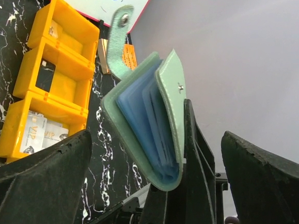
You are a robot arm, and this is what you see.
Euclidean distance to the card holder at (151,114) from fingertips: 0.9 inches
